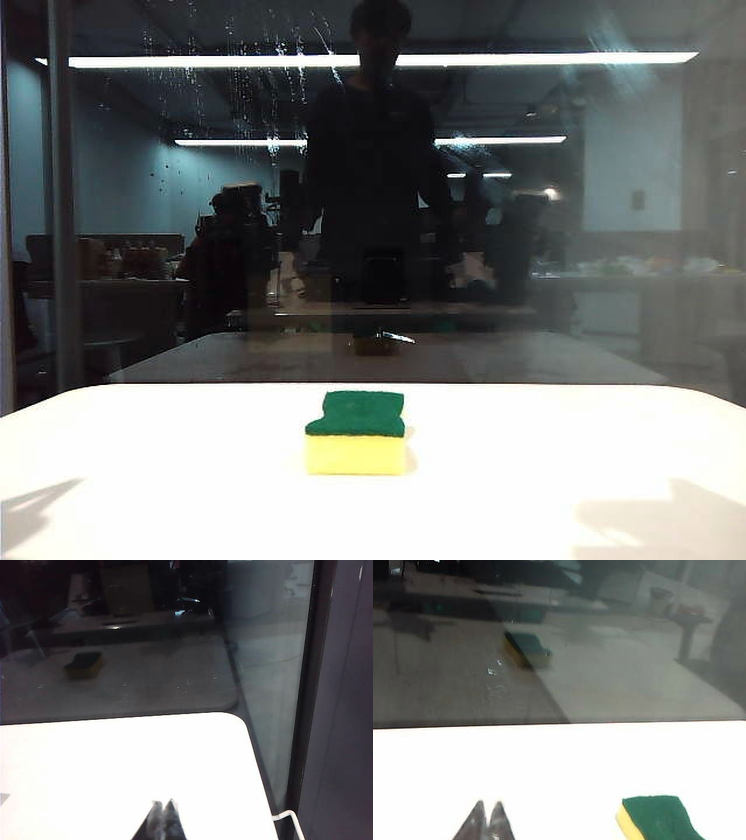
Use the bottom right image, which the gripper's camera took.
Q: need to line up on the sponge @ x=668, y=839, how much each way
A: Approximately 5.6 inches to the right and 9.3 inches down.
